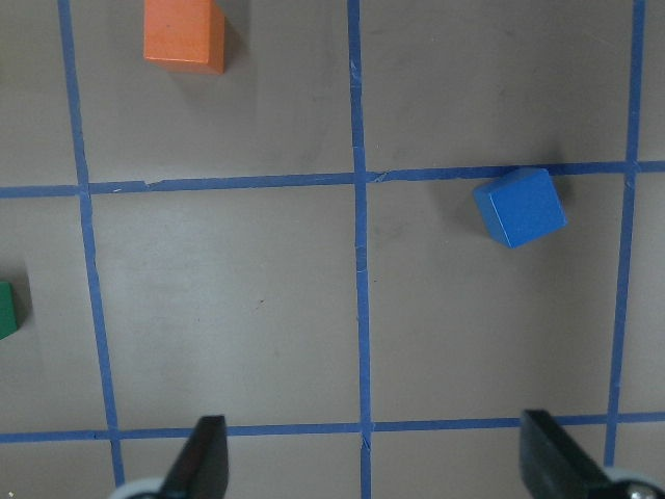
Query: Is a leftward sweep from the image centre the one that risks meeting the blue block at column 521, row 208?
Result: no
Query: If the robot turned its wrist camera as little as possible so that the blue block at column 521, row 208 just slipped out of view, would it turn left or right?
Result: left
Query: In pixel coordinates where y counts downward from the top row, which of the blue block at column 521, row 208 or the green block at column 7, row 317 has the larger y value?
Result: the green block
